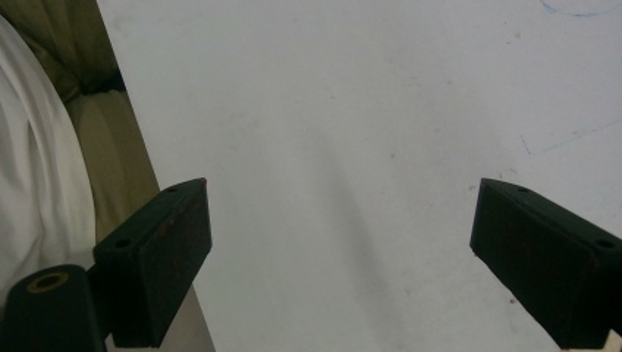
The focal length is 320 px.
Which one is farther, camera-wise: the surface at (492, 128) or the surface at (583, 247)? the surface at (492, 128)
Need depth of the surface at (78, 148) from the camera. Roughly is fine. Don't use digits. thirty-two centimetres
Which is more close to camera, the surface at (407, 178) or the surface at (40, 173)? the surface at (407, 178)
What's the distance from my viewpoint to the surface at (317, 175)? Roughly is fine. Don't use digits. twenty-two centimetres
